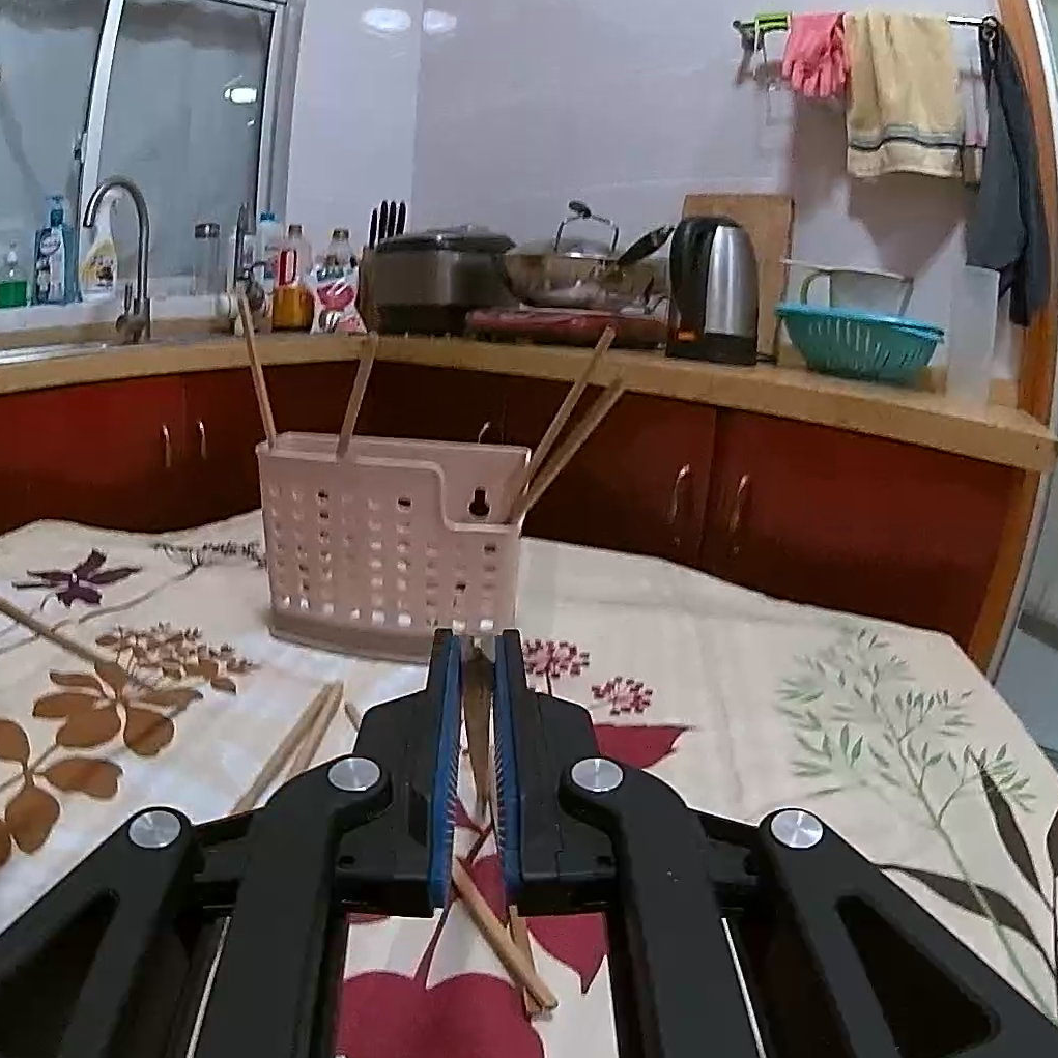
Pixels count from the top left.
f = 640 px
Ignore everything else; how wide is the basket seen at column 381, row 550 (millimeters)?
Edge to edge, the basket seen at column 381, row 550 spans 178 millimetres.

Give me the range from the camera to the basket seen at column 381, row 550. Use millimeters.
Seen from the camera, the basket seen at column 381, row 550 lies at a depth of 421 millimetres.

